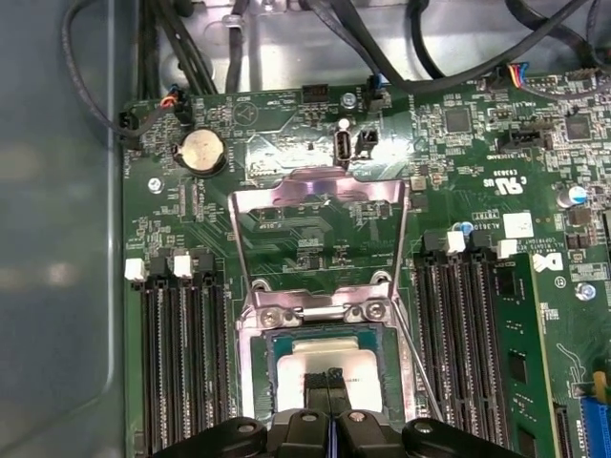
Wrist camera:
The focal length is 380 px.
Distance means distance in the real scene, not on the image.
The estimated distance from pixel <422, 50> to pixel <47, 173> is 178 mm.
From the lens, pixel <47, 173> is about 131 mm away.
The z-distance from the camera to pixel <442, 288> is 169 mm.
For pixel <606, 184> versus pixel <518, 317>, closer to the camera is pixel <518, 317>.
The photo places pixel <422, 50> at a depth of 193 mm.
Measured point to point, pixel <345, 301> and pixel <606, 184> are 137 mm apart.
